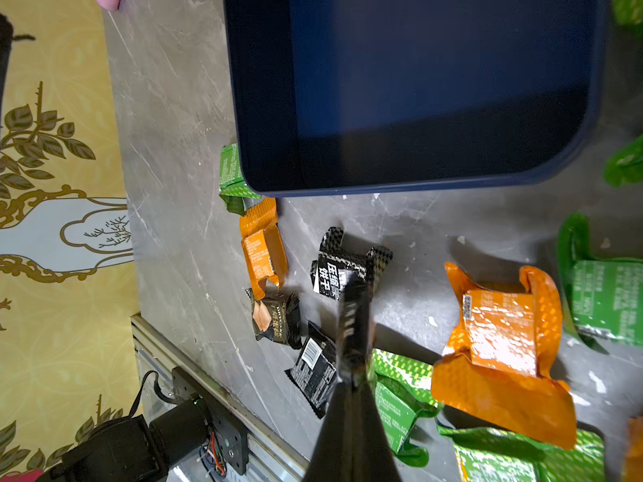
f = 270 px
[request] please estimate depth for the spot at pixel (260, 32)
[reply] It's about 20.4 cm away.
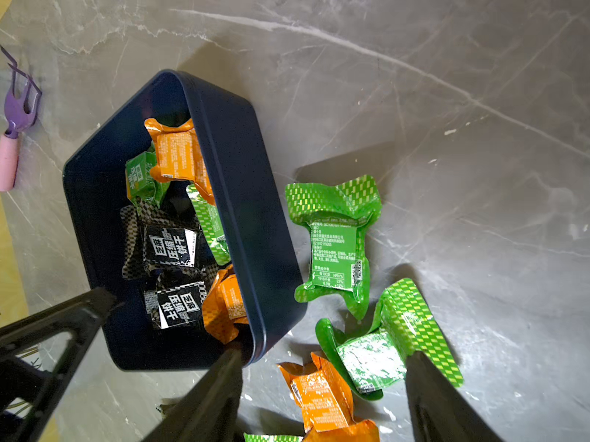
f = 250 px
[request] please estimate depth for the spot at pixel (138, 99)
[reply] It's about 18.7 cm away.
